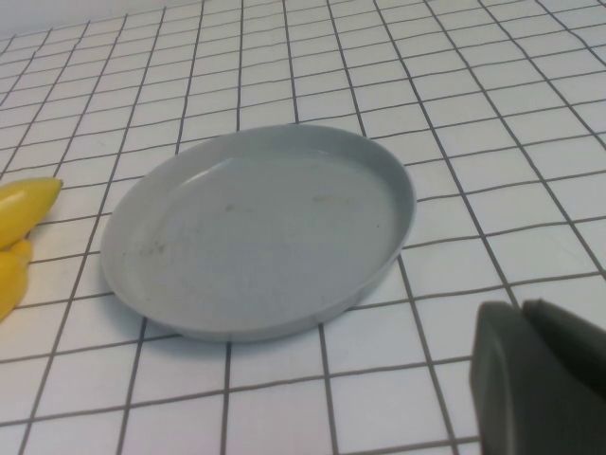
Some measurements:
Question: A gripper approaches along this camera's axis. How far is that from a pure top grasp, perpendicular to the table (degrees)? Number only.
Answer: 50

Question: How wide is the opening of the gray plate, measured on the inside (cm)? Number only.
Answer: 18

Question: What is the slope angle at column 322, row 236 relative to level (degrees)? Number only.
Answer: 1

